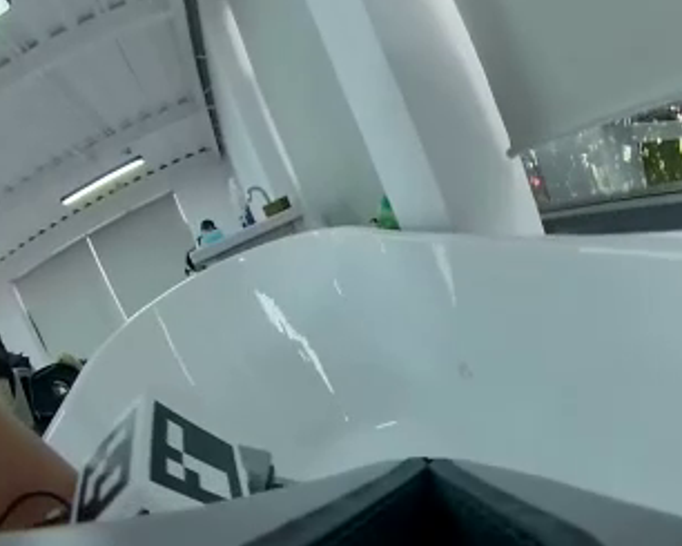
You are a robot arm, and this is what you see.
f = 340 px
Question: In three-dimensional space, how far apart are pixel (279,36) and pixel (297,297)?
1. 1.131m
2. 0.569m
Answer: 1.

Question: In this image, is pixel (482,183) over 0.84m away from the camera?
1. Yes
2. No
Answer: 2.

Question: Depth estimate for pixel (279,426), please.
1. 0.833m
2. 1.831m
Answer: 1.

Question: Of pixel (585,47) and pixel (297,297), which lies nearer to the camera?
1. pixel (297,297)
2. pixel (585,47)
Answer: 2.

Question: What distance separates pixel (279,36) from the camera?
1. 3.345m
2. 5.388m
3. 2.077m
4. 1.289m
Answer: 4.

